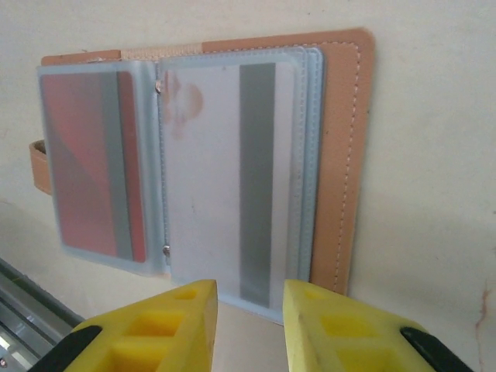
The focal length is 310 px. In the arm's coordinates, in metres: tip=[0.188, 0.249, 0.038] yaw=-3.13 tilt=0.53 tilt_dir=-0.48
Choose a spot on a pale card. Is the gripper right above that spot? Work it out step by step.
Pale card: at (225, 178)
Spot straight below the gripper: (272, 270)
Offset right in the image: about -0.019 m
Offset up in the image: about 0.032 m
Image right, in the arm's axes = (cos(yaw), sin(yaw)) = (cos(-3.13), sin(-3.13)) = (-1.000, -0.012)
Image up, in the arm's axes = (-sin(yaw), cos(yaw)) = (0.012, -1.000)
Move = offset right * image right + offset up * image up = -0.019 * (-1.000, -0.012) + 0.032 * (0.012, -1.000) = (0.019, -0.032) m
Target = tip + move = (0.188, 0.249) + (0.019, -0.032) = (0.207, 0.217) m
Length of the move = sqrt(0.019^2 + (-0.032)^2) = 0.037 m
Lined up (within 0.02 m)? 0.037 >= 0.02, so no
